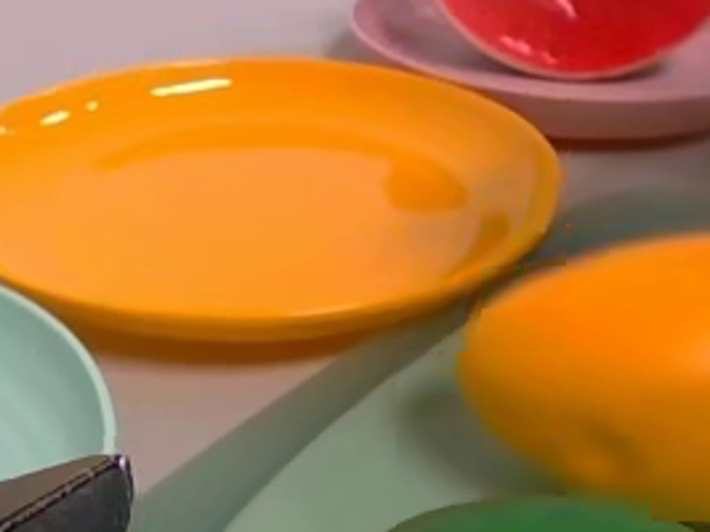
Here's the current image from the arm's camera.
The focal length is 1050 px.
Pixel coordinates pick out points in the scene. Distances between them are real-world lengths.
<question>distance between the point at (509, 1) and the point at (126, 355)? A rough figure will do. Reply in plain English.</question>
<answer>Straight-line distance, the point at (509, 1) to the point at (126, 355): 26 cm.</answer>
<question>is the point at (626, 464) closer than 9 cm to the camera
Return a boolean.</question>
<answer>False</answer>
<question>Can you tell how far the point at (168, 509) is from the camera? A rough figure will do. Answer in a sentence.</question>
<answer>Looking through the camera, the point at (168, 509) is about 22 cm away.</answer>
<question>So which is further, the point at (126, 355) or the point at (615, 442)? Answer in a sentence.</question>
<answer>For the point at (126, 355) versus the point at (615, 442), the deeper object is the point at (126, 355).</answer>
